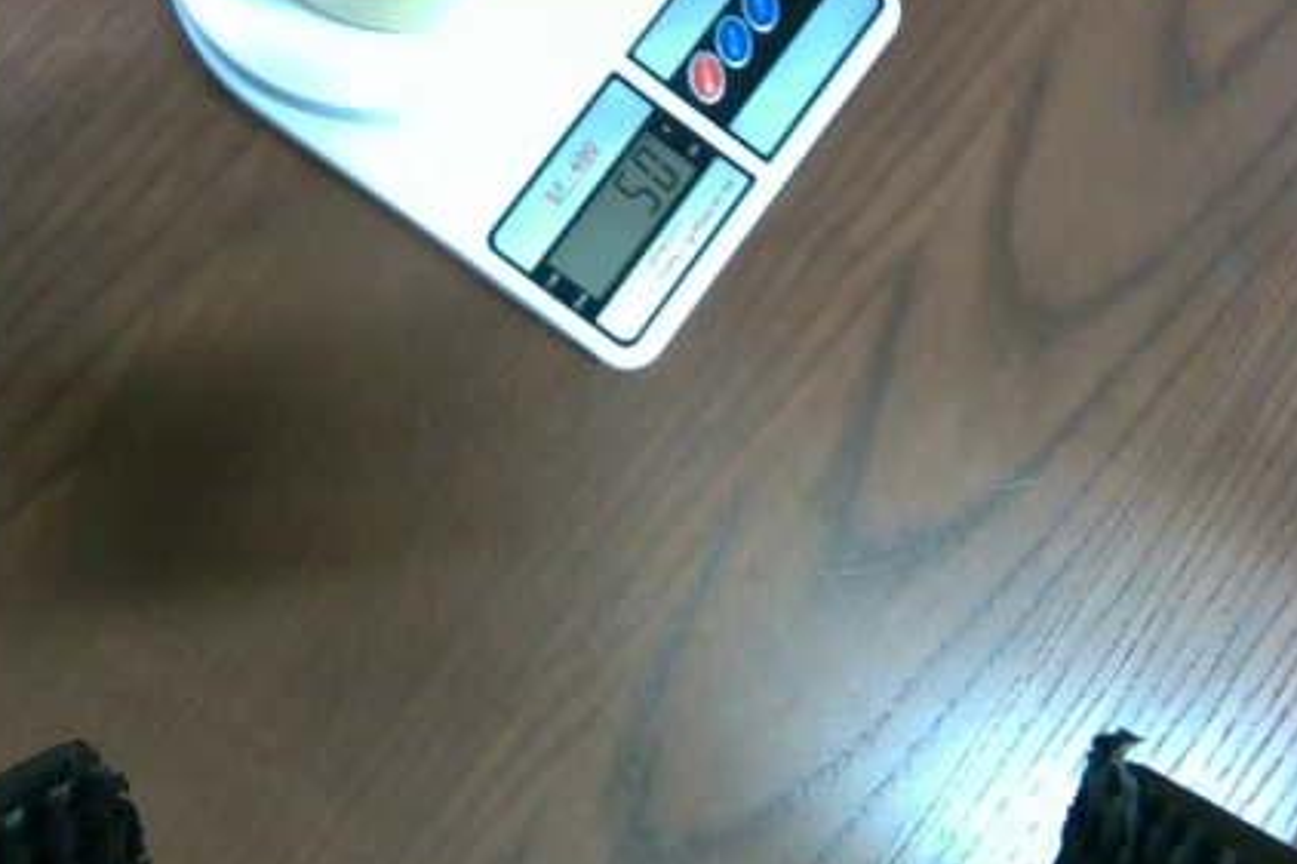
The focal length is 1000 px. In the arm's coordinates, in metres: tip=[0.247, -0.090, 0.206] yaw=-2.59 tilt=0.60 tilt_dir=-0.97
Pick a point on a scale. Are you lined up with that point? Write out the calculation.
Scale: pixel (585, 127)
Where the gripper would land if lowered straight down: (622, 671)
Error right in the image ≈ -0.013 m
Error up in the image ≈ 0.164 m
Image right, in the arm's axes = (cos(yaw), sin(yaw)) = (cos(-2.59), sin(-2.59)) = (-0.852, -0.524)
Image up, in the arm's axes = (-sin(yaw), cos(yaw)) = (0.524, -0.852)
Move = error right × image right + error up × image up = -0.013 × (-0.852, -0.524) + 0.164 × (0.524, -0.852) = (0.097, -0.133) m
Goal = tip + move = (0.247, -0.090) + (0.097, -0.133) = (0.344, -0.223) m
Length of the move = √(0.097² + (-0.133)²) = 0.165 m
Lined up (within 0.02 m)? 0.165 ≥ 0.02, so no
